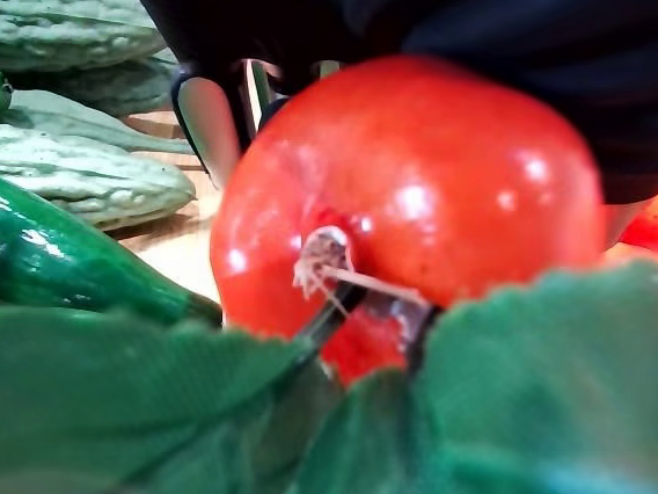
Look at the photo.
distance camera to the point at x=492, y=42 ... 7 cm
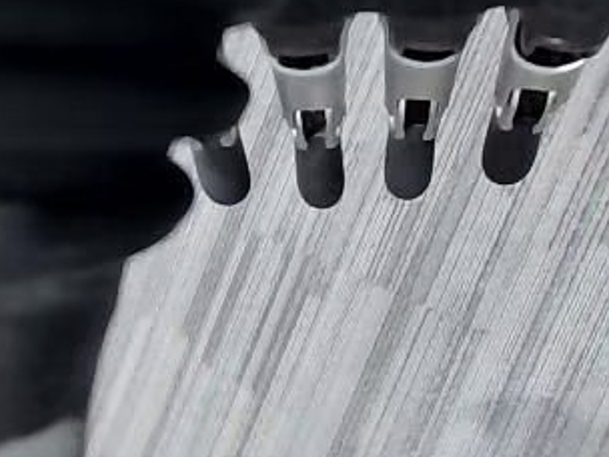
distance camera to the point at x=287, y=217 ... 72 cm
